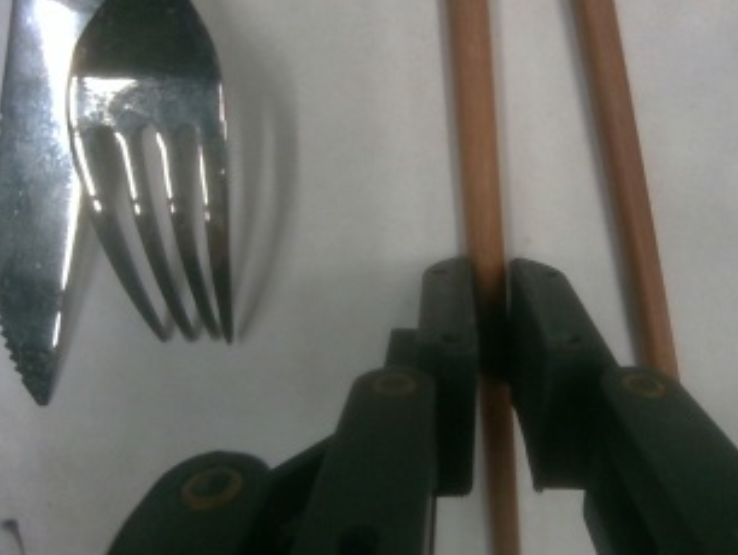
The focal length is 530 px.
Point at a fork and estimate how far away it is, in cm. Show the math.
Location: (143, 83)
Opposite edges: (74, 163), (224, 157)
Size in the image = √((224 - 74)² + (163 - 157)²) = 150 px
Physical size ≈ 2.4 cm
Distance = focal length · physical size / size in the image = 530 · 2.4 / 150 = 8.5 cm
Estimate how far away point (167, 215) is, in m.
0.089
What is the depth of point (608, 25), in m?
0.101
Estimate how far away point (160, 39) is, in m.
0.083
